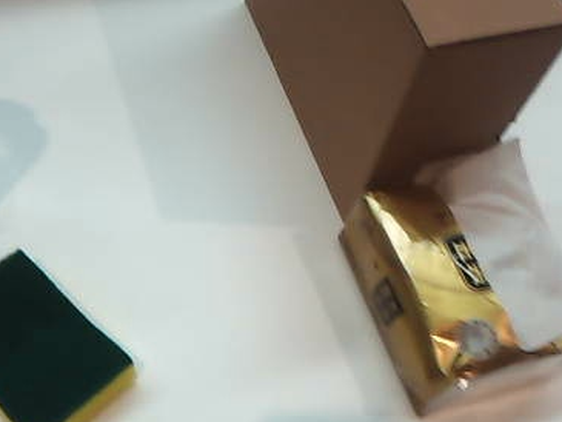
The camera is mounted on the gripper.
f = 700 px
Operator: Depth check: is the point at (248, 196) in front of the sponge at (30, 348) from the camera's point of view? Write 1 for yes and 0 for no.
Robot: 0
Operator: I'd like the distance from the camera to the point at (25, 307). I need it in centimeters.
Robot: 39.3 cm.
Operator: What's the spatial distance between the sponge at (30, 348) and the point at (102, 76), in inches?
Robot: 9.3 in.
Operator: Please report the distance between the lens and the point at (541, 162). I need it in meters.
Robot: 0.563 m.
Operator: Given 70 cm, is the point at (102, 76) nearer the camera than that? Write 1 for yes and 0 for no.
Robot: 1
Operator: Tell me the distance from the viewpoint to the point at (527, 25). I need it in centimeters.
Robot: 37.1 cm.
